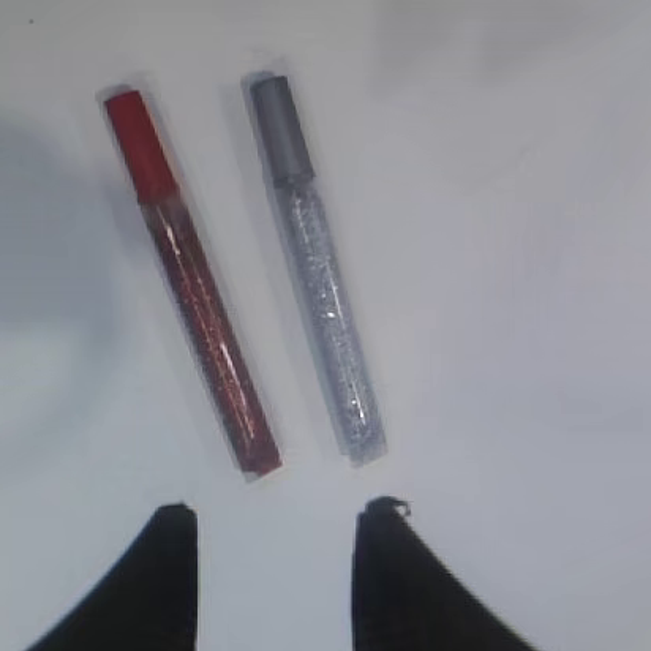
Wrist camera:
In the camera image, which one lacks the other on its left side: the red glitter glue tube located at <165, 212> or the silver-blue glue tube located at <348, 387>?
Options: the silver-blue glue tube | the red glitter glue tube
the red glitter glue tube
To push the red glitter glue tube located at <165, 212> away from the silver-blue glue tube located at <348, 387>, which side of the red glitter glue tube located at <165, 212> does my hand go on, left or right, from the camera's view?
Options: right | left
right
